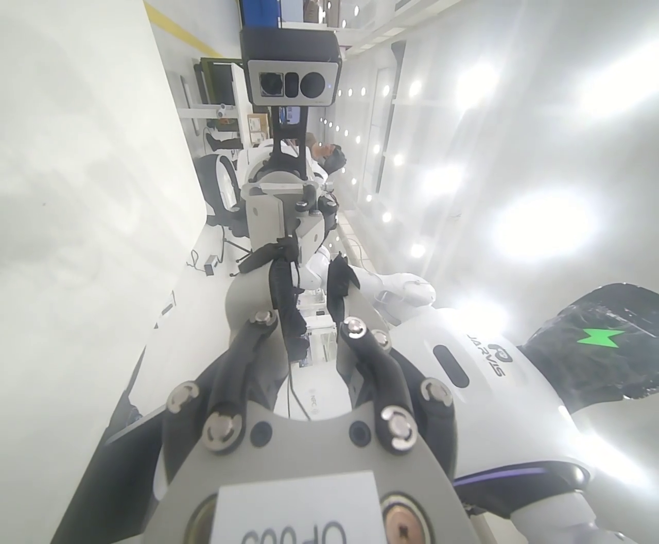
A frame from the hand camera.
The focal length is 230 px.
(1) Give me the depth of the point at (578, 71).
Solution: That's 2790 millimetres.
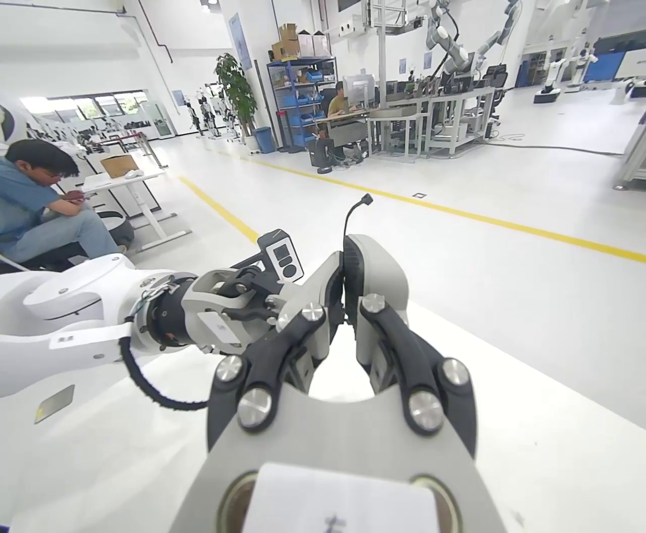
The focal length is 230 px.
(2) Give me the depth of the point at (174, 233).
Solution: That's 2484 millimetres.
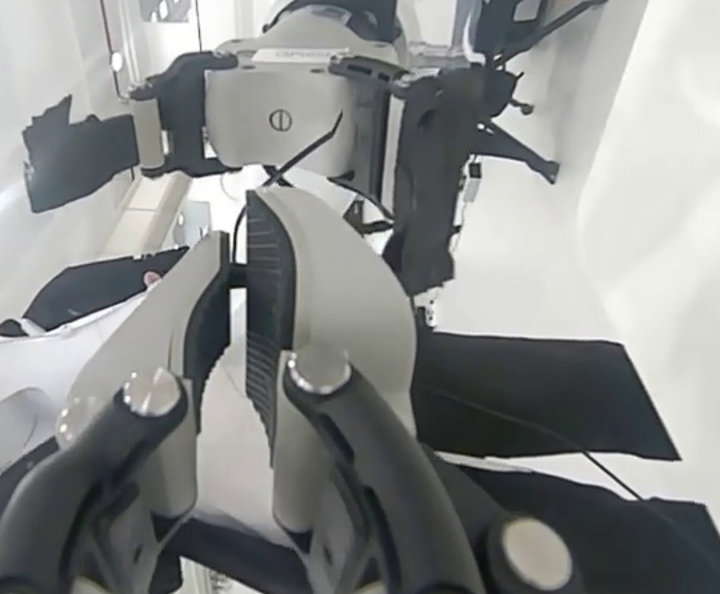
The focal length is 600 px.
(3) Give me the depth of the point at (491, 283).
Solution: That's 3384 millimetres.
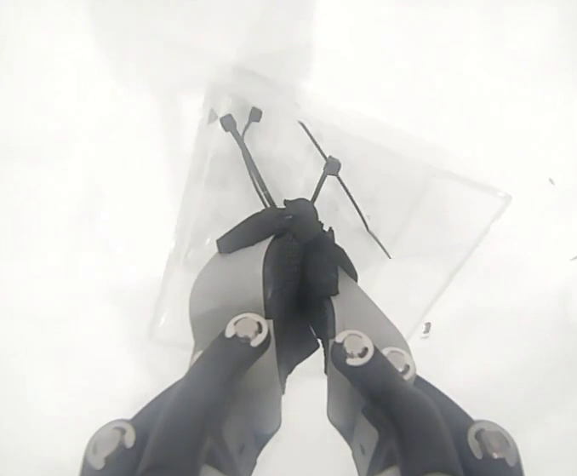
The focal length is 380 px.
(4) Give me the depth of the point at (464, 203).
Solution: That's 162 millimetres.
